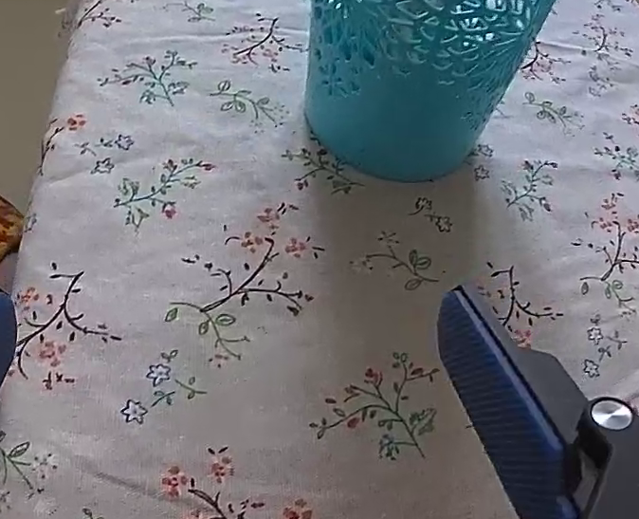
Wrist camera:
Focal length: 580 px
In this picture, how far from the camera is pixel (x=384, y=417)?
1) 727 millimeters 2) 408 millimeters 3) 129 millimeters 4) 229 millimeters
4
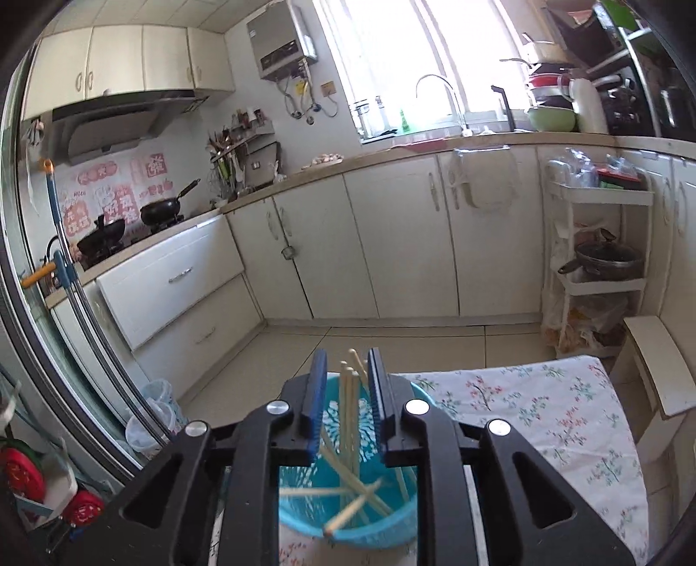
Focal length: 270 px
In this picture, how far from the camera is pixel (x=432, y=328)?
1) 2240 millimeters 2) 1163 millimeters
2
